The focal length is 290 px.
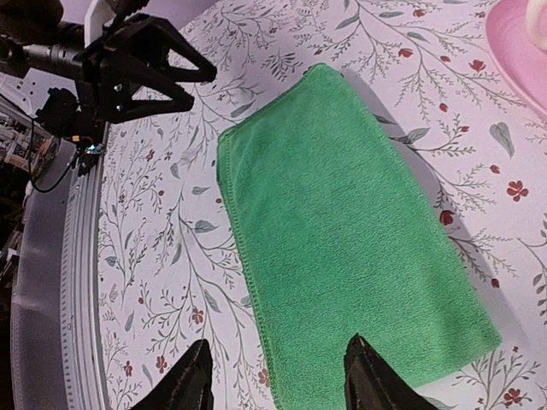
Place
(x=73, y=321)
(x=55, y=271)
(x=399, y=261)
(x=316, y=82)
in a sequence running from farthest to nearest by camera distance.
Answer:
(x=55, y=271) → (x=73, y=321) → (x=316, y=82) → (x=399, y=261)

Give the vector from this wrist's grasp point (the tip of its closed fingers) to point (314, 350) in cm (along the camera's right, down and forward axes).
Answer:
(2.5, 4.9, 8.8)

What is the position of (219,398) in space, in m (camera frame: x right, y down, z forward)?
(-0.048, 0.169, 0.210)

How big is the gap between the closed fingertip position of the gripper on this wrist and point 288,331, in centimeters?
10.9

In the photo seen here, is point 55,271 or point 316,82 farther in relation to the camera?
point 55,271

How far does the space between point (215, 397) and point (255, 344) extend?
2.59 inches

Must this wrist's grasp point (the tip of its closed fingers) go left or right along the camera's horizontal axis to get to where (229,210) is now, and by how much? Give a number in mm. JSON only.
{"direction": "left", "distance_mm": 42}

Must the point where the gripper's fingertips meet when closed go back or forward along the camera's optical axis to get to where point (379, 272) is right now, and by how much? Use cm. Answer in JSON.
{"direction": "forward", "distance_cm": 8.4}

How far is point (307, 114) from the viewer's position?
261 millimetres

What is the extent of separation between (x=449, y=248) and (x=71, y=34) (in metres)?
0.35

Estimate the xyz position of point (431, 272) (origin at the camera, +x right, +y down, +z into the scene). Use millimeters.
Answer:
(95, 43, 157)

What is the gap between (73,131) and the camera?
47.9 centimetres

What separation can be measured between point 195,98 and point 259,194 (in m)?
0.22

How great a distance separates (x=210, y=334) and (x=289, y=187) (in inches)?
5.79

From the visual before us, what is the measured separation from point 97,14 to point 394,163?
0.27m

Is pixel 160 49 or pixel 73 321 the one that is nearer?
pixel 160 49

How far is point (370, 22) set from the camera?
28.4 centimetres

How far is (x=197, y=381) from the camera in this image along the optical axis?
0.07 metres

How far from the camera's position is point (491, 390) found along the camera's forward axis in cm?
12.3

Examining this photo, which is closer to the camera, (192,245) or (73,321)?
(192,245)

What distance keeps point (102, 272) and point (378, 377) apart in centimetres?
39.8

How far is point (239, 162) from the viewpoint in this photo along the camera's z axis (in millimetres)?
275

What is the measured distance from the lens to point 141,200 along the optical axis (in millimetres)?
360

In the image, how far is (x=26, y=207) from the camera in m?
0.73

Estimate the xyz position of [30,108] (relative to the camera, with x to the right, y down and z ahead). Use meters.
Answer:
(-0.445, -0.172, 0.380)

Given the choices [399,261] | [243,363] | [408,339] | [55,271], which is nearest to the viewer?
[408,339]

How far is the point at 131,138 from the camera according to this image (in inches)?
17.48
